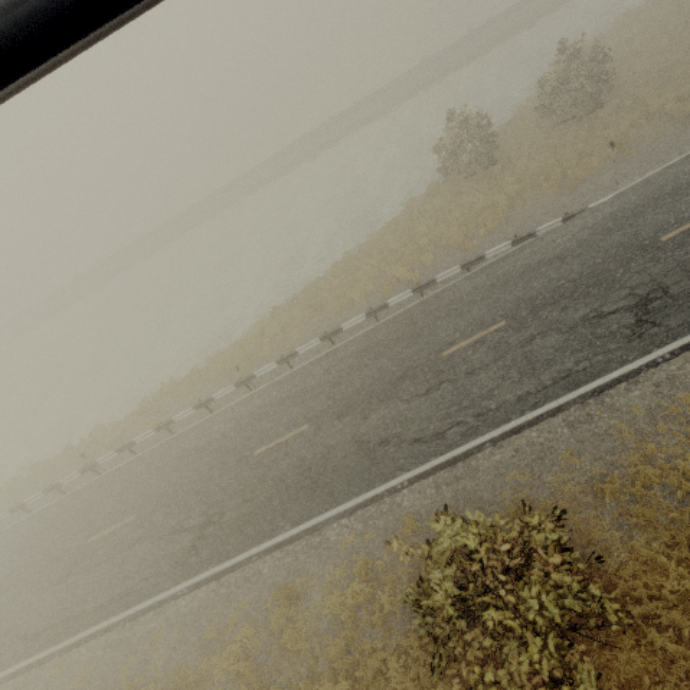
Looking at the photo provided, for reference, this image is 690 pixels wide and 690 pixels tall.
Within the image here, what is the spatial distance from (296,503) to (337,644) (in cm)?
423

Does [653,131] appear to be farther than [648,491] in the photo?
Yes

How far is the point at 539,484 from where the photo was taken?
421 inches

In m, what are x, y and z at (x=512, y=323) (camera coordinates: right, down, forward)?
(5.31, -0.66, 14.50)

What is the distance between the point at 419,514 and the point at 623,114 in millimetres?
19941

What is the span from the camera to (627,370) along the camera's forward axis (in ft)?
37.8

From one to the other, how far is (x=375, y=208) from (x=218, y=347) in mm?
12317

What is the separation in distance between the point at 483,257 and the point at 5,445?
104 ft

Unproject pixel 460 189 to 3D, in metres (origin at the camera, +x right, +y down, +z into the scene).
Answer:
(5.78, -7.71, 23.20)

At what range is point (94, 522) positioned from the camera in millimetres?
17926

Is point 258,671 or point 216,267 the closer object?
point 258,671

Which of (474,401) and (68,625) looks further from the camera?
(68,625)

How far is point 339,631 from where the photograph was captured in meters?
10.6

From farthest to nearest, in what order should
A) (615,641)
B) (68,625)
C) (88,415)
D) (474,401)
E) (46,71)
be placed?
(88,415), (68,625), (474,401), (615,641), (46,71)

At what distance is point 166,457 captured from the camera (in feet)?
61.5

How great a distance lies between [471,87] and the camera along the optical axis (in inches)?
1363

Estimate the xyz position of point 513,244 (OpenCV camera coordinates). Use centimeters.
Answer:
(631, -373, 1719)

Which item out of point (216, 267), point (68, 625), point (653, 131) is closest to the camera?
point (68, 625)
